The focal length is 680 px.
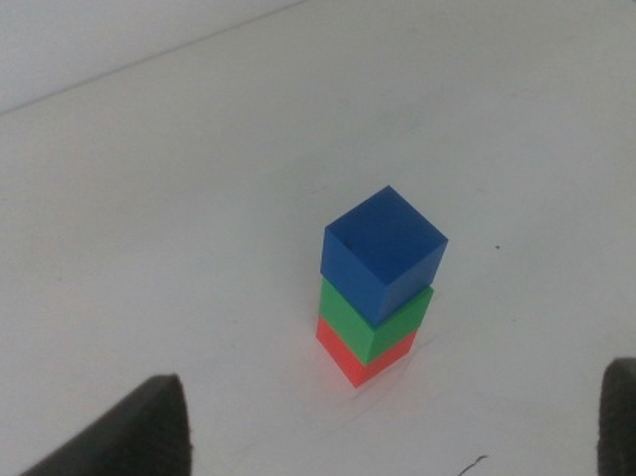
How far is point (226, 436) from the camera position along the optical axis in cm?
47.2

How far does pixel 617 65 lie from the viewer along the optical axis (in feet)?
2.359

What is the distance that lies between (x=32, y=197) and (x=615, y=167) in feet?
1.714

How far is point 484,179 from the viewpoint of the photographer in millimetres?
630

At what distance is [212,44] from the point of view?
718mm

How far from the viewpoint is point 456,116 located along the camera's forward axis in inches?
26.76

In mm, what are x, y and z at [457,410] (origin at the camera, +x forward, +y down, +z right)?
(487, 126, 101)

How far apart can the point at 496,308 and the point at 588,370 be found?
0.276 ft

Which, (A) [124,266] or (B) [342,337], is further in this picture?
(A) [124,266]

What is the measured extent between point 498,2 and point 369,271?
540 millimetres

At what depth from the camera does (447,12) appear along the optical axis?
2.541 feet

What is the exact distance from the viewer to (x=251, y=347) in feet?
1.686

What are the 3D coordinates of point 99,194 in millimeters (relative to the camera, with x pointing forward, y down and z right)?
(596, -37, -183)

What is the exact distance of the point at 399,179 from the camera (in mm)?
629

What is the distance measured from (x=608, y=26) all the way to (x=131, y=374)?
0.630 metres

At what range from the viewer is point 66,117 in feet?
2.121

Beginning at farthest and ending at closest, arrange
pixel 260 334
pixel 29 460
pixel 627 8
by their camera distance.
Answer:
pixel 627 8 → pixel 260 334 → pixel 29 460

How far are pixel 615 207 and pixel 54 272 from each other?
48.0 centimetres

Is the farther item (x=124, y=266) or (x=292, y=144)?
(x=292, y=144)

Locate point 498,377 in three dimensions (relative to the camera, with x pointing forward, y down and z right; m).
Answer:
(0.504, 0.106, 0.136)

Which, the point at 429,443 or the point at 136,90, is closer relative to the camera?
the point at 429,443

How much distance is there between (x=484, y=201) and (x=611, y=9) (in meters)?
0.343

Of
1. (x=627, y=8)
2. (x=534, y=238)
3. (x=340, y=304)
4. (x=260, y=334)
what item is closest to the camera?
(x=340, y=304)
